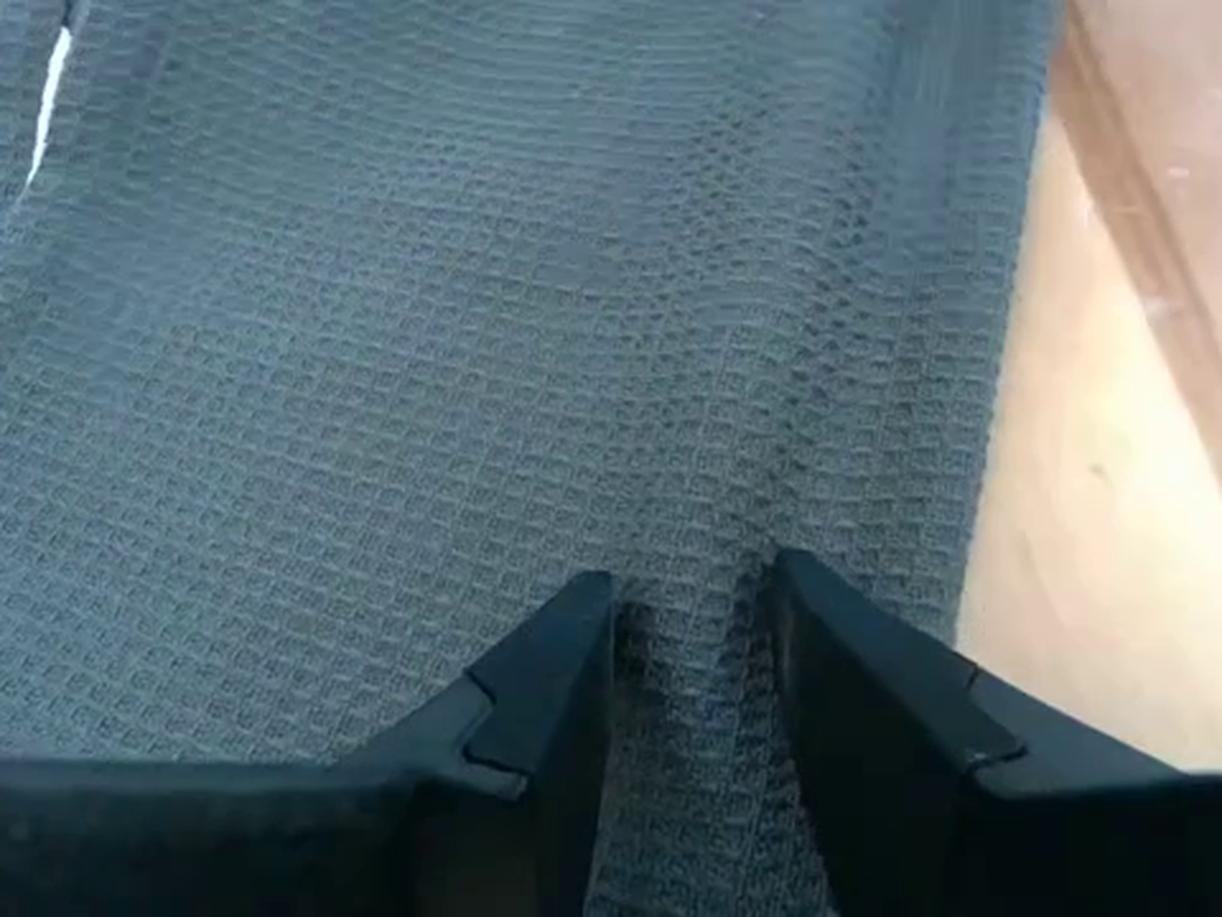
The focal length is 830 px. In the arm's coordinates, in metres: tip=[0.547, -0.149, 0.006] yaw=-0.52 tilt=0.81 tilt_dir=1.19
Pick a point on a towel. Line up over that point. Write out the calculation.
Towel: at (691, 574)
Spot straight below the gripper: (701, 610)
Offset right in the picture ≈ -0.001 m
Offset up in the picture ≈ 0.004 m
Picture right, in the arm's axes = (cos(yaw), sin(yaw)) = (cos(-0.52), sin(-0.52)) = (0.868, -0.497)
Picture up, in the arm's axes = (-sin(yaw), cos(yaw)) = (0.497, 0.868)
Move = offset right × picture right + offset up × picture up = -0.001 × (0.868, -0.497) + 0.004 × (0.497, 0.868) = (0.001, 0.004) m
New position = tip + move = (0.547, -0.149) + (0.001, 0.004) = (0.548, -0.145) m
Distance to move = √(0.001² + 0.004²) = 0.004 m
Already lined up (within 0.02 m)? 0.004 < 0.02, so yes
